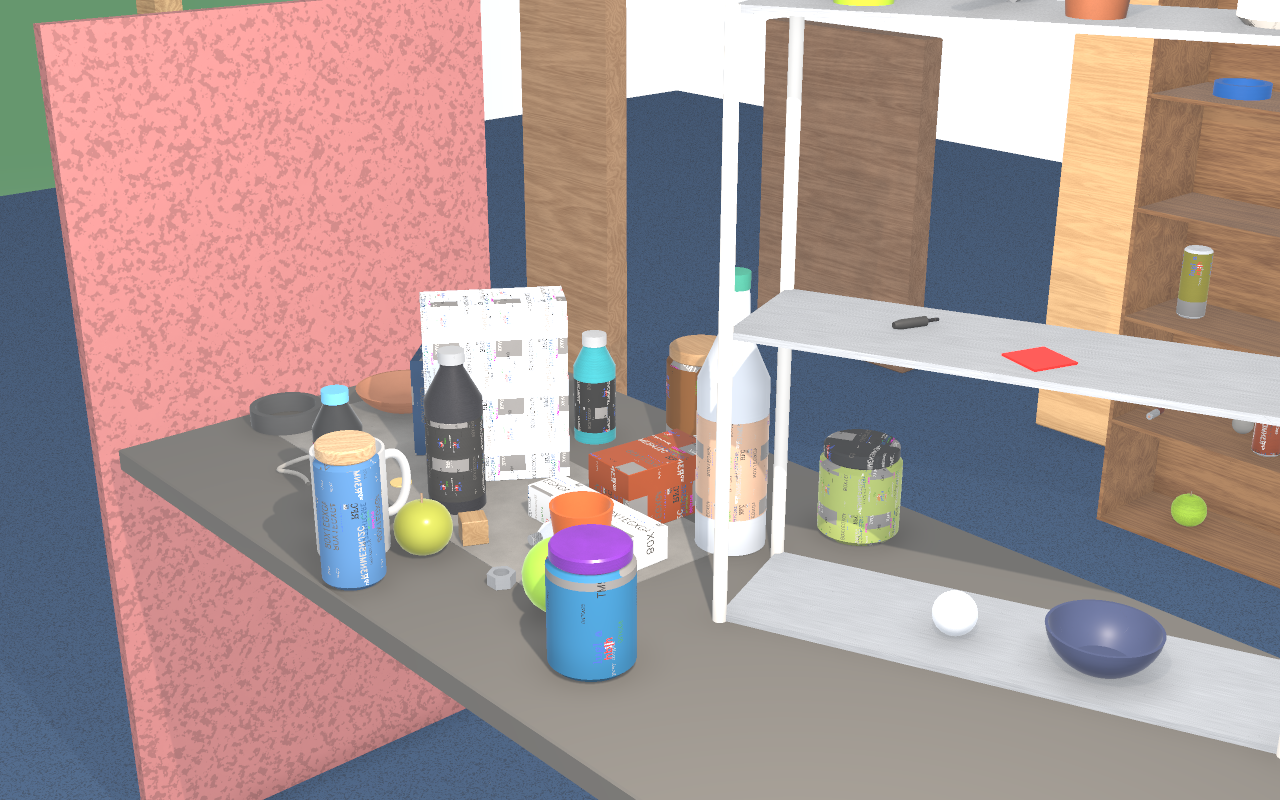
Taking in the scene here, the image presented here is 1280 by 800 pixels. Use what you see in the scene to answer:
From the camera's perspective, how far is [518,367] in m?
1.747

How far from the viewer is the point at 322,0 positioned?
1.948 meters

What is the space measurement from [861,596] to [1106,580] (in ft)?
4.940

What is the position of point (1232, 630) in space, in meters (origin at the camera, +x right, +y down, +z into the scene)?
(1.044, 0.406, 2.694)

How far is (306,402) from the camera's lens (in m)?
1.991

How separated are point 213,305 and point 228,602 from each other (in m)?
0.422

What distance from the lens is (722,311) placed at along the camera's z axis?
4.496ft

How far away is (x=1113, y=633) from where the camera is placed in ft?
4.672

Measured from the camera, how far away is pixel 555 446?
1789 mm

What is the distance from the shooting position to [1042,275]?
4745 mm

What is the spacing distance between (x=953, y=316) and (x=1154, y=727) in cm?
40.5

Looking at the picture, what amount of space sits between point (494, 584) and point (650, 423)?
477 mm

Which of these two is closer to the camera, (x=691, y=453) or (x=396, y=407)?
(x=691, y=453)

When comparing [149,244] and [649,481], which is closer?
[649,481]

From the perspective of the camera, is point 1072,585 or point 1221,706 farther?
point 1072,585

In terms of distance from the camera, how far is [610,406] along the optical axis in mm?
1891

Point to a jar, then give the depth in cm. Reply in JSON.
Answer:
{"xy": [859, 487], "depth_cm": 160.8}

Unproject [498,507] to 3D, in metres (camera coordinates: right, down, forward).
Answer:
(-0.160, 0.121, 1.726)
